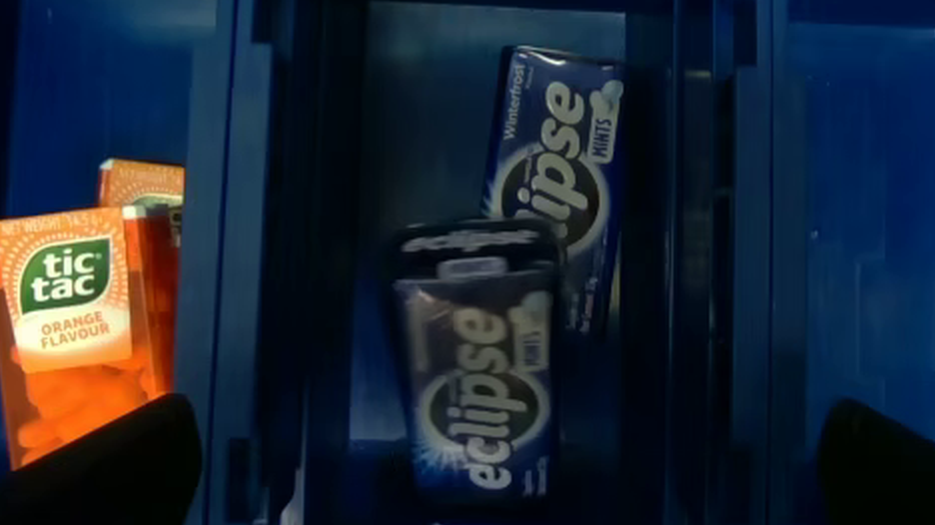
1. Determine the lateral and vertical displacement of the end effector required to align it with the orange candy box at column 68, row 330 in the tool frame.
10.0 cm to the left; 2.0 cm down
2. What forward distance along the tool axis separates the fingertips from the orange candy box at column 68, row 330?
3.8 cm
